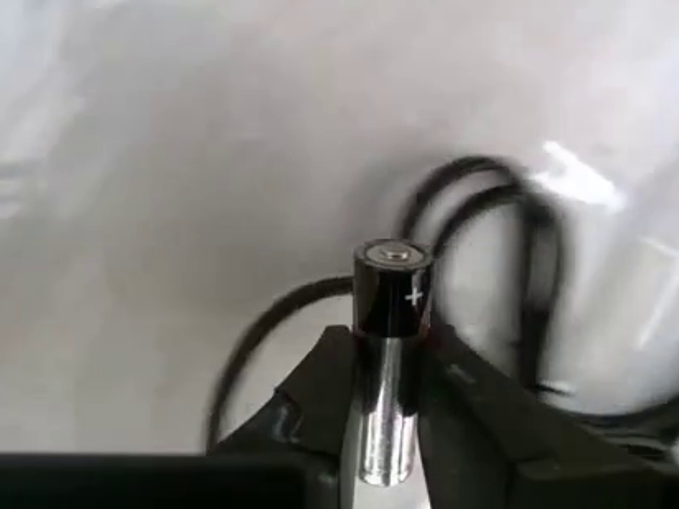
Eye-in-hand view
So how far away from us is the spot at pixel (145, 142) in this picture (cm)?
roughly 10.7 centimeters
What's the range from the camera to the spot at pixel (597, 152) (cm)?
roughly 14.3 centimeters
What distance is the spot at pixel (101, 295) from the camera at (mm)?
roughly 113 millimeters
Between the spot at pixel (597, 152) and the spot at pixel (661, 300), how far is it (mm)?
roughly 57 millimeters
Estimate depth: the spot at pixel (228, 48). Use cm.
roughly 10.7 centimeters
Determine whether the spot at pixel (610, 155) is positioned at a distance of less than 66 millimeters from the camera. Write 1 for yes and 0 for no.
0
